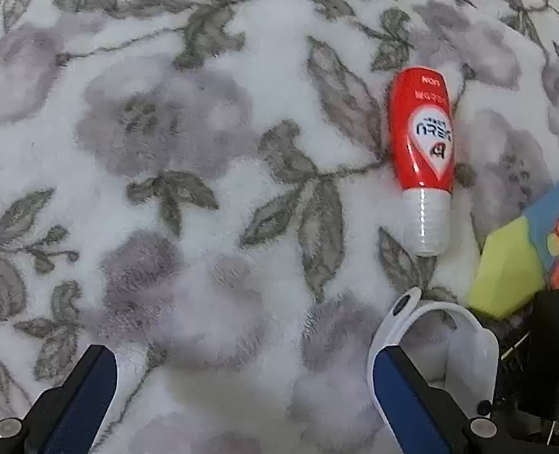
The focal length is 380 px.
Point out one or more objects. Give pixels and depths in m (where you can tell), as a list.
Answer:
- red bottle [424,157]: 0.135 m
- watch band [442,344]

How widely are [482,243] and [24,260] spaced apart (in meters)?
0.194

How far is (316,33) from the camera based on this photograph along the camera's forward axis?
0.158 meters

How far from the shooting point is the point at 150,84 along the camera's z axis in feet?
0.482

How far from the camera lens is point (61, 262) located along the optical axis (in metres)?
0.132

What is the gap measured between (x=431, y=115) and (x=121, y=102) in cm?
12.5

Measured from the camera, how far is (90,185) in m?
0.138

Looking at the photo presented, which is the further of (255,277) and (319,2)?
(319,2)

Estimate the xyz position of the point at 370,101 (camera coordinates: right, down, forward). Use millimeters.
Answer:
(40, -54, 155)

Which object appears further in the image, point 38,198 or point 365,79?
point 365,79

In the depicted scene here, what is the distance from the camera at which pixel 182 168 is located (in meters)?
0.142

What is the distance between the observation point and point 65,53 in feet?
0.480

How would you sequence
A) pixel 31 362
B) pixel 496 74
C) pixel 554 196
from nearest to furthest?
pixel 31 362
pixel 554 196
pixel 496 74

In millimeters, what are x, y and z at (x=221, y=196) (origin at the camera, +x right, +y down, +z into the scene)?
(-22, -11, 142)

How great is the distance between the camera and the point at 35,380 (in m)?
0.123

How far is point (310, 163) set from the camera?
0.484 ft

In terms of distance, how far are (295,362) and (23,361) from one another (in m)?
0.111

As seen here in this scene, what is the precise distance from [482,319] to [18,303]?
0.195 meters
